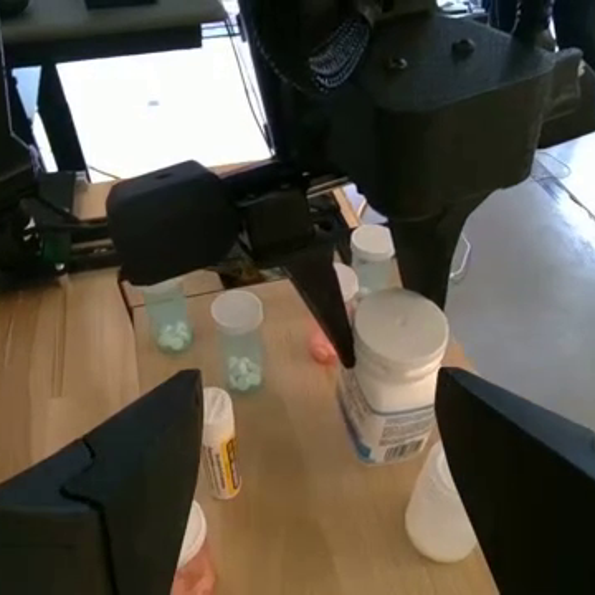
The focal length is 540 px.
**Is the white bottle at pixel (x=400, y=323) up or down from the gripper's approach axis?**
down

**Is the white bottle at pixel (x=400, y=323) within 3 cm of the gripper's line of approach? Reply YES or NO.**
NO

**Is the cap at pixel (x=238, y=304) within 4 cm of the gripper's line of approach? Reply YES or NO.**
NO

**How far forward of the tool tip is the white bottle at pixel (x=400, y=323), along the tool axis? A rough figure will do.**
around 10 cm

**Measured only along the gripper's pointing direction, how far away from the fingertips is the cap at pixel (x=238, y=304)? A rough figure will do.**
around 16 cm

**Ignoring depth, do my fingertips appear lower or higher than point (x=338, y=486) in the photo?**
higher

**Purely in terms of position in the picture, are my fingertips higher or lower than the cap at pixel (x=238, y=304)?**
lower

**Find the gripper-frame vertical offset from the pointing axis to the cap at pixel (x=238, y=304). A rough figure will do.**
down 4 cm

